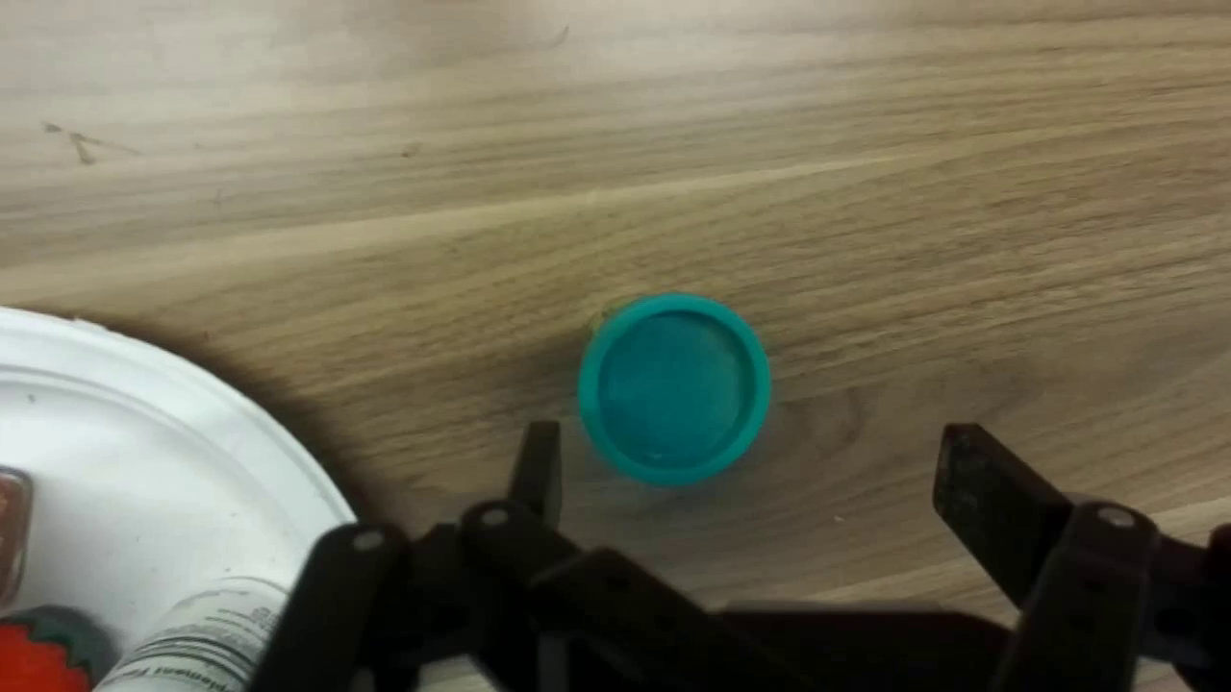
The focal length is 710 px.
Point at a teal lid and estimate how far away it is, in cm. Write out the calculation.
Pixel: (674, 389)
Edges: (577, 390), (770, 390)
Size in pixels = 770 - 577 = 193 px
Real size ~ 5.1 cm
Distance = focal length * real size / size in pixels = 710 * 5.1 / 193 = 18.8 cm
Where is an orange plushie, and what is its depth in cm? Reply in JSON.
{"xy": [37, 662], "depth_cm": 19.6}
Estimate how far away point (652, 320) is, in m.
0.181
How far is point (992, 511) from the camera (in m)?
0.137
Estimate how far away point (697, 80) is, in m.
0.219
